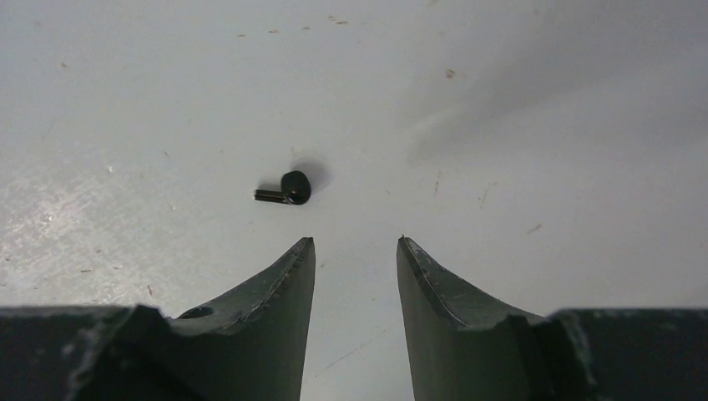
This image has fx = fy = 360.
end effector lateral offset to the black earbud seen at (295, 190) (centimetres; count right as positive): -3.1
fingertips to the black earbud seen at (295, 190) along approach axis (centimetres): 4.1
